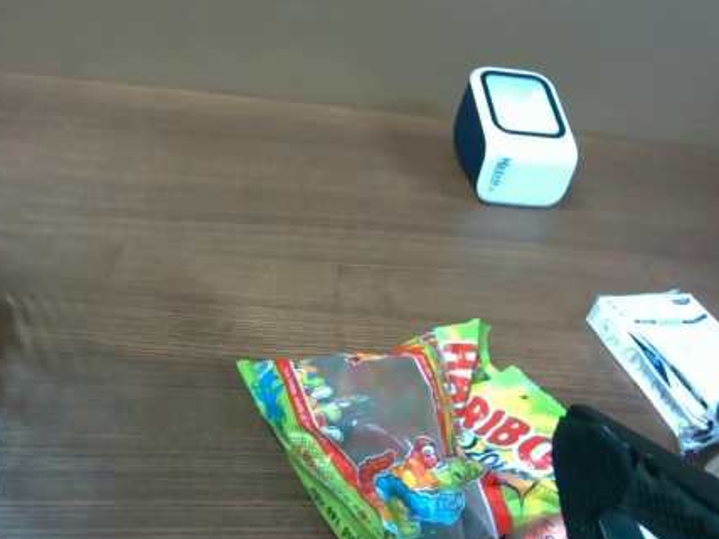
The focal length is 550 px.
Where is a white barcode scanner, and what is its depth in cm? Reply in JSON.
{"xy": [517, 152], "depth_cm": 48.3}
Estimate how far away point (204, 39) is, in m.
0.589
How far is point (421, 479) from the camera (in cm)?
24.7
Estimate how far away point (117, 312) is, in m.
0.360
